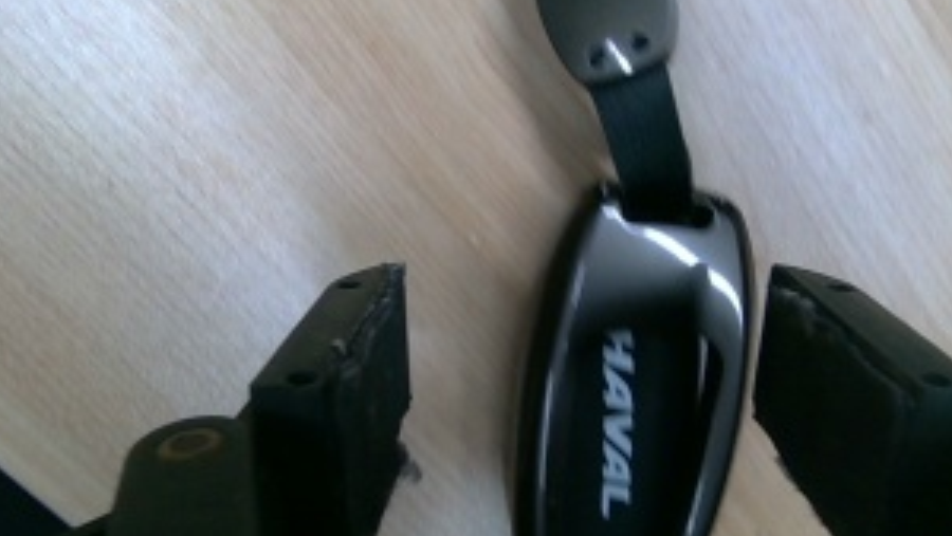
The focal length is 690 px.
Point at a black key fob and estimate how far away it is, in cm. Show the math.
Location: (639, 350)
Edges: (525, 396), (735, 434)
Apparent size = sqrt((735 - 525)^2 + (434 - 396)^2) = 213 px
Real size ≈ 3.8 cm
Distance from the camera = focal length * real size / apparent size = 690 * 3.8 / 213 = 12.3 cm
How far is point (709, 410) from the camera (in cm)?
12.0
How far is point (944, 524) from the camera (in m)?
0.07
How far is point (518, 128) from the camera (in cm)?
12.4
